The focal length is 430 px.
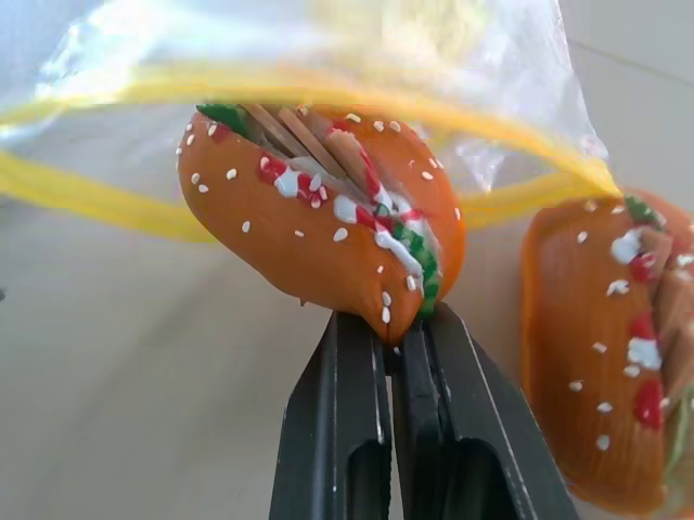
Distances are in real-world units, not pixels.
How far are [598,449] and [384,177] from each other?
0.072 metres

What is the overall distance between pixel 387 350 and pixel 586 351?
0.163 feet

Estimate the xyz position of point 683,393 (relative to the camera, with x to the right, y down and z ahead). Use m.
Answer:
(0.067, 0.027, 0.083)

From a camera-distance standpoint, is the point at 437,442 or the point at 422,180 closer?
the point at 437,442

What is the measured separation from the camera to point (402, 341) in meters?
0.072

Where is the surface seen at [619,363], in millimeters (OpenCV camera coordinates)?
(57, 22, 87)

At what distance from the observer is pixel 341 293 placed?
0.073 m

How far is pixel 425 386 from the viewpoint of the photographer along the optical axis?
0.063 m

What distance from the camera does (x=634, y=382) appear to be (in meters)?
0.085

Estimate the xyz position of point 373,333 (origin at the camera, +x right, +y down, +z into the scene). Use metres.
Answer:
(0.005, 0.012, 0.072)

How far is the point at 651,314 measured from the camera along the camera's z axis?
0.291 feet

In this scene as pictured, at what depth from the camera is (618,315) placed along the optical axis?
0.090 metres

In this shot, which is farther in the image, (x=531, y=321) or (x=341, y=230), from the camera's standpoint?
(x=531, y=321)

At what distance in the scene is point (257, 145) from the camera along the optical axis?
0.084 meters

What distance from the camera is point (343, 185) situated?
7.6 cm

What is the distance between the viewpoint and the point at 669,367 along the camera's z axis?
8.6cm

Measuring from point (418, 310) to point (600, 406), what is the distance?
0.048 meters

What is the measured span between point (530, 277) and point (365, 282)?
5.9 centimetres

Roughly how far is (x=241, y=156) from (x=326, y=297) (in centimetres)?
3.2
